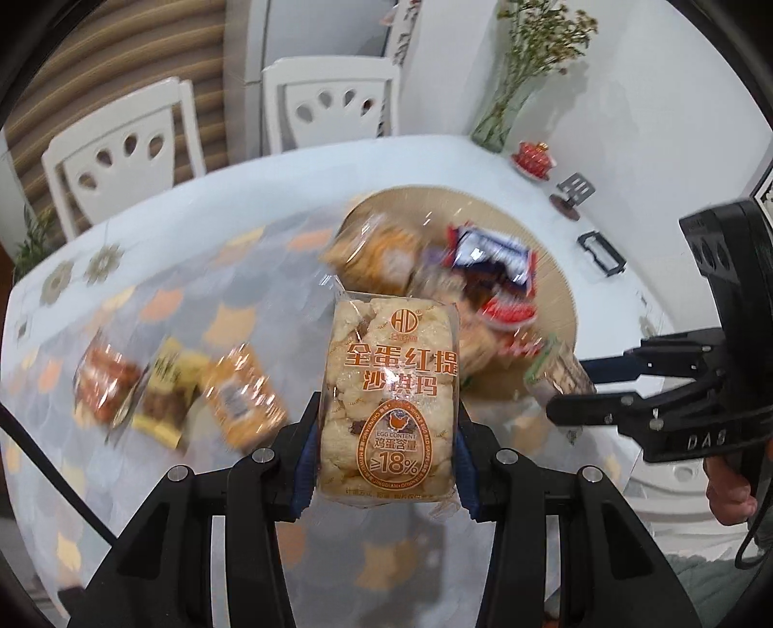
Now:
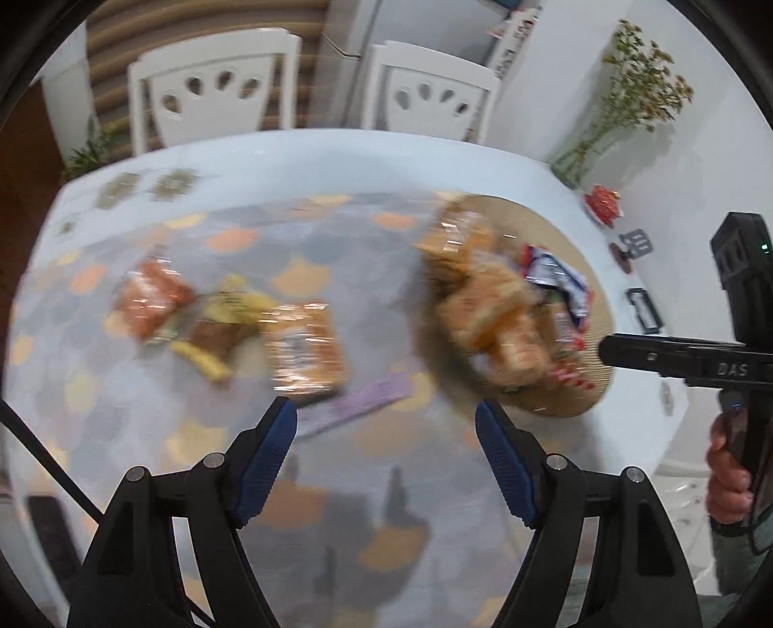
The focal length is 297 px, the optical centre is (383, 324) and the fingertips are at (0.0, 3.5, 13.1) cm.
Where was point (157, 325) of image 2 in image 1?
[115, 407]
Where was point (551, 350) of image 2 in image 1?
[496, 328]
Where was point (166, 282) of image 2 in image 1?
[113, 365]
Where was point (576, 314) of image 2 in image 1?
[518, 281]
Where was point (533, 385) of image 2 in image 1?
[485, 369]
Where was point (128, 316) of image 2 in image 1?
[90, 405]
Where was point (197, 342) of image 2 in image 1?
[152, 415]
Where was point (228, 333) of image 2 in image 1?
[175, 399]
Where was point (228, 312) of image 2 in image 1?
[170, 379]
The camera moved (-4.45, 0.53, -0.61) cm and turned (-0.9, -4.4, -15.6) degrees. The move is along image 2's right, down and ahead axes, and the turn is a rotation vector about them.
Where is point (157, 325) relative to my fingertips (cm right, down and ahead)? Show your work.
Match in image 1: (115, 407)
Lens distortion: too large to triangulate
Estimated depth ≈ 20.5 cm
Right of the camera ≈ -19.7 cm
Down from the camera ≈ 0.1 cm
Offset = (right, down, depth) − fingertips = (-19.7, 0.1, 20.5) − (0.0, 3.5, 13.1) = (-19.7, -3.4, 7.4) cm
Between the fingers? no
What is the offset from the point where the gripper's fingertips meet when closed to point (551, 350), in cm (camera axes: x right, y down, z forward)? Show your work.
Match in image 1: (496, 328)
Lens distortion: too large to triangulate
Estimated depth ≈ 23.1 cm
Right of the camera ≈ 14.8 cm
Down from the camera ≈ 2.3 cm
Offset = (right, down, depth) − fingertips = (14.8, 2.3, 23.1) − (0.0, 3.5, 13.1) = (14.8, -1.2, 10.0) cm
Between the fingers? no
